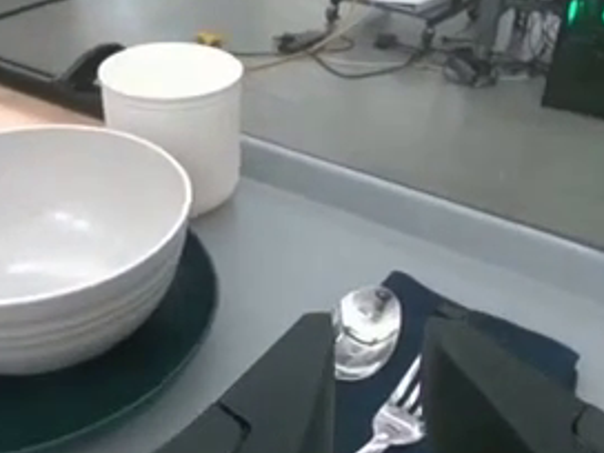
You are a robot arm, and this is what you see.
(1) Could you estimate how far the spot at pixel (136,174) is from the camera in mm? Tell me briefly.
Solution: Close to 380 mm.
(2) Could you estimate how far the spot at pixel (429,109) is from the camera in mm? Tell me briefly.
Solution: Close to 2779 mm.
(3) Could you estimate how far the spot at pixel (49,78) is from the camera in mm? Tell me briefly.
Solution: Close to 626 mm.
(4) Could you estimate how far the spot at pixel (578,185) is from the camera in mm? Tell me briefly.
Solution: Close to 2318 mm.
